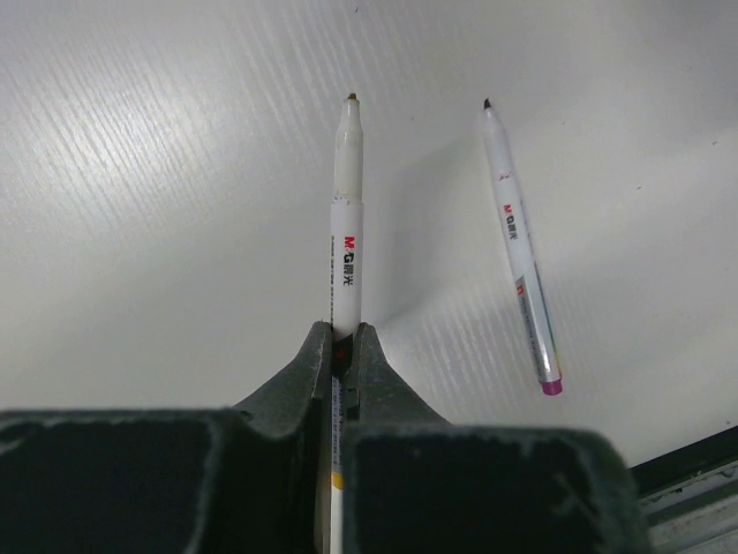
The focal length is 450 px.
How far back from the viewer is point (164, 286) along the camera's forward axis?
194mm

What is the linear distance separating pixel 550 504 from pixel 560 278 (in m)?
0.188

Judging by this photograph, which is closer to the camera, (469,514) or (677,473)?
(469,514)

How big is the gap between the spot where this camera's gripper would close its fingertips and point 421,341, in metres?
0.060

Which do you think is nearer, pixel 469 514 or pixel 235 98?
pixel 469 514

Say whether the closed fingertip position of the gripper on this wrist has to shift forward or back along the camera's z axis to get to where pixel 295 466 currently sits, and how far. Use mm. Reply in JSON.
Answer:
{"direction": "back", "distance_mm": 101}

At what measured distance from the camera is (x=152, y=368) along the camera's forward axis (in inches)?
7.87

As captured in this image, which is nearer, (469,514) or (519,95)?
(469,514)

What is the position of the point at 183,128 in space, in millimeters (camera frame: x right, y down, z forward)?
(-75, -62, 184)

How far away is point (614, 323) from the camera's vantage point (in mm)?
207

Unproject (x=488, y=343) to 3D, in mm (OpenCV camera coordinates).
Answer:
(55, 29, 206)

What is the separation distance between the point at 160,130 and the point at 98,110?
0.085 feet

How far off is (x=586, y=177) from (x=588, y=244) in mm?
29

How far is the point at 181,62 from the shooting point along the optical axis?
18.0cm

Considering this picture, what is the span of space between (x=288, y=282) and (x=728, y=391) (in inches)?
8.53

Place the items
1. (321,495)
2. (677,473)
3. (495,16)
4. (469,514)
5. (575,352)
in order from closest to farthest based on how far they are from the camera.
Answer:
(469,514), (321,495), (495,16), (575,352), (677,473)

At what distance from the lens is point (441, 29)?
0.182m

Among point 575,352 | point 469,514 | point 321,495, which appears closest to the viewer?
point 469,514

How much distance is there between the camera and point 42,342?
0.643 feet

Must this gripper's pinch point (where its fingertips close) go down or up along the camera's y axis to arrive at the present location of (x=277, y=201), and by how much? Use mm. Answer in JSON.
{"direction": "up", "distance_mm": 52}

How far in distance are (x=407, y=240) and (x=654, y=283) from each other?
116mm

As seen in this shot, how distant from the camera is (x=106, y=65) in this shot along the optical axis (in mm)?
179

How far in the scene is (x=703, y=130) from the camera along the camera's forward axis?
0.637 feet

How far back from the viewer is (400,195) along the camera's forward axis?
7.57 inches

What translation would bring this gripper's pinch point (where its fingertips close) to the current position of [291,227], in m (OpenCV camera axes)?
(-0.034, -0.041, 0.043)

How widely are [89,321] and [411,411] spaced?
0.174m

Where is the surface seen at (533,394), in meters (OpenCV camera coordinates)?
(0.078, 0.053, 0.211)
